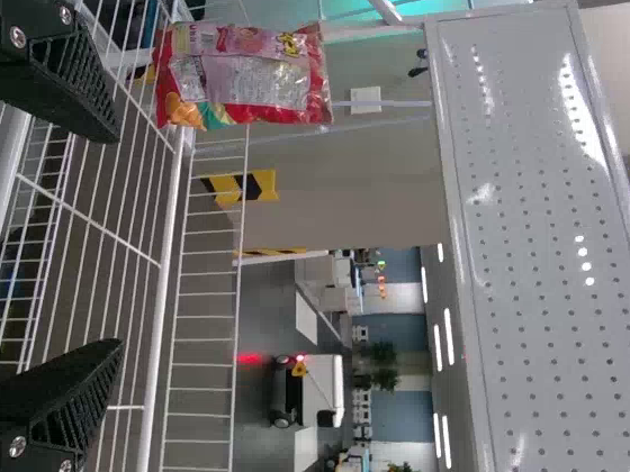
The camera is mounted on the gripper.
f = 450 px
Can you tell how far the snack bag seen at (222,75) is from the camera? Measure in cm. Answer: 54.1 cm.
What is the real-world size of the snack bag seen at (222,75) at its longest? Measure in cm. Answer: 21.2 cm.
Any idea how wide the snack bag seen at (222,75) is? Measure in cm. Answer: 12.5 cm.
